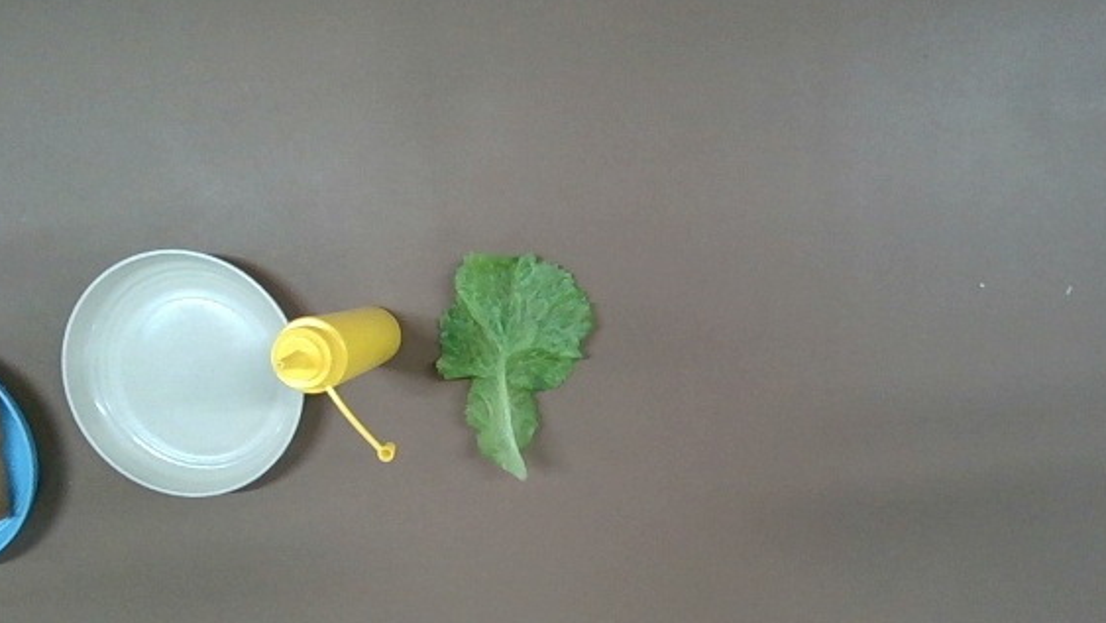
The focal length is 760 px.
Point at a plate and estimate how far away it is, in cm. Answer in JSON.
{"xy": [177, 396], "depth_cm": 61.9}
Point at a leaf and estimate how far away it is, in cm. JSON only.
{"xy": [517, 321], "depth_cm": 58.2}
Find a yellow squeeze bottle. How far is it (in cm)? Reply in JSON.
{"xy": [327, 350], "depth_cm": 46.0}
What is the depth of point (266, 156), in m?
0.591
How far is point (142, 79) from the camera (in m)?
0.587
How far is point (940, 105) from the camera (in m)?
0.555
